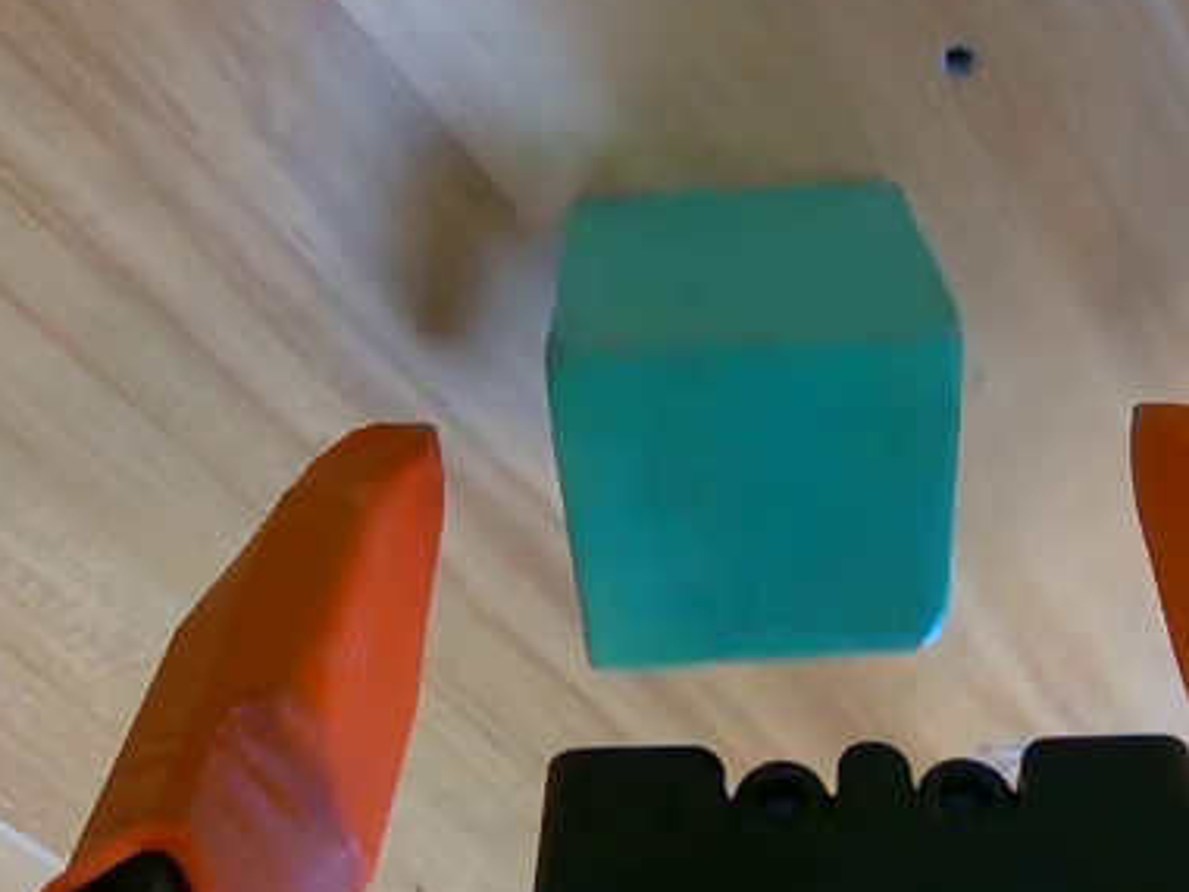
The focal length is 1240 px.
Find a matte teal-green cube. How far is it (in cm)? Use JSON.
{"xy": [755, 342], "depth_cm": 11.8}
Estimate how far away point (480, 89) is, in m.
0.144
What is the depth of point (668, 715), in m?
0.197
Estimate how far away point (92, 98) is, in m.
0.143
